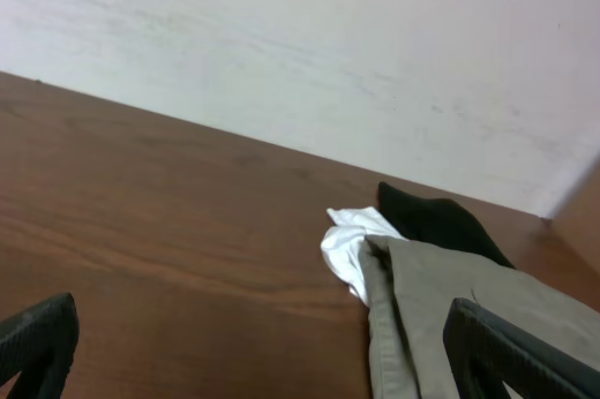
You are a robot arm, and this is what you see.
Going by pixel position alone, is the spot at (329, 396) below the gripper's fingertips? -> Yes.
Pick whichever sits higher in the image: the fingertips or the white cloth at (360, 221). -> The white cloth at (360, 221) is higher in the image.
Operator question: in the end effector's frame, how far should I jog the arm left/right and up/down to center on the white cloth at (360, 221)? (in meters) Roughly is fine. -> To line the gripper up with the white cloth at (360, 221) in its own frame, it should move 0.12 meters to the right and 0.16 meters down.
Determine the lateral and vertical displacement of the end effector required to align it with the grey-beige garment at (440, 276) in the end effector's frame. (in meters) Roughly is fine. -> Move 0.16 meters to the right and 0.14 meters down.
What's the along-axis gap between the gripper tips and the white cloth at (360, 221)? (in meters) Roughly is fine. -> 0.34 meters ahead.
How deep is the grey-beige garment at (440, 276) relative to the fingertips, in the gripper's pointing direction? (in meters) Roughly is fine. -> Close to 0.20 meters.
